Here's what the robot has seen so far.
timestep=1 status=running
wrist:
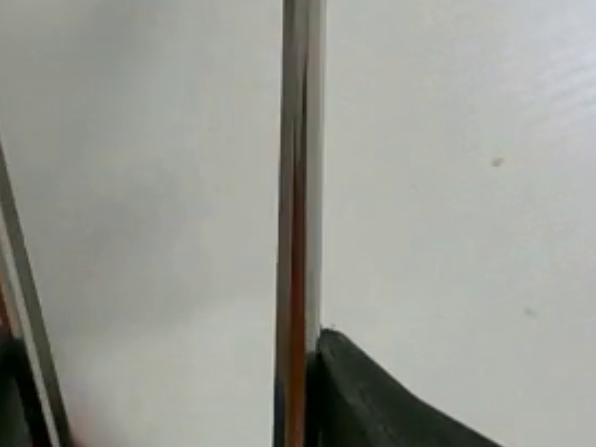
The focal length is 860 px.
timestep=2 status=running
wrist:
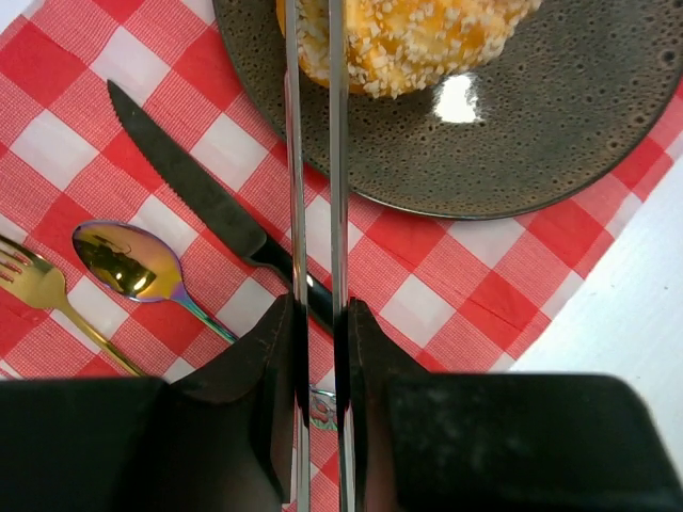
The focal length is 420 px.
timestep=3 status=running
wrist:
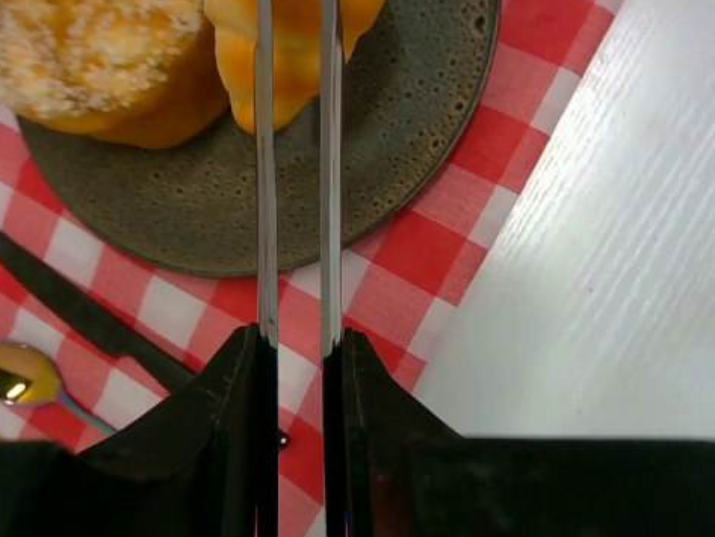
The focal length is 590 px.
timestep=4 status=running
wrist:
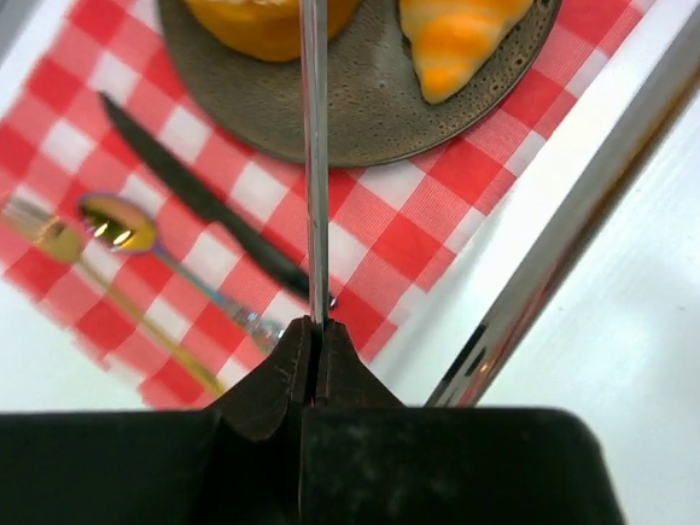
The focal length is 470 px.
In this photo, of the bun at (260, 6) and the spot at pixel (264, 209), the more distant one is the spot at pixel (264, 209).
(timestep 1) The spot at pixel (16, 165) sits 22.1 cm from the camera.
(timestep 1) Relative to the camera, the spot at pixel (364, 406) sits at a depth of 10.6 cm.
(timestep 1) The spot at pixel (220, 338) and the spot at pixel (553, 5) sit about 12.7 cm from each other.
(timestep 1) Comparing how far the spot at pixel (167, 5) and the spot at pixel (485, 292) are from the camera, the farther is the spot at pixel (485, 292).
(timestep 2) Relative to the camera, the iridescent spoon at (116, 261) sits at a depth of 19.7 cm.
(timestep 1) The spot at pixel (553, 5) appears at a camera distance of 21.0 cm.
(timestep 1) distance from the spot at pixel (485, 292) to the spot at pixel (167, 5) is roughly 12.0 cm
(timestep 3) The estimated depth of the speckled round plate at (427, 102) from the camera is 26.2 cm.
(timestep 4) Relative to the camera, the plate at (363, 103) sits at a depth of 28.7 cm.
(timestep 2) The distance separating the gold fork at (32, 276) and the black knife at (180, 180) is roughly 8.8 cm.
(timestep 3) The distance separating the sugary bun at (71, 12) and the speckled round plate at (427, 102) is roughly 14.6 cm.
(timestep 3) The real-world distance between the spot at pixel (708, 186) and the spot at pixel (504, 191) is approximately 8.5 cm.
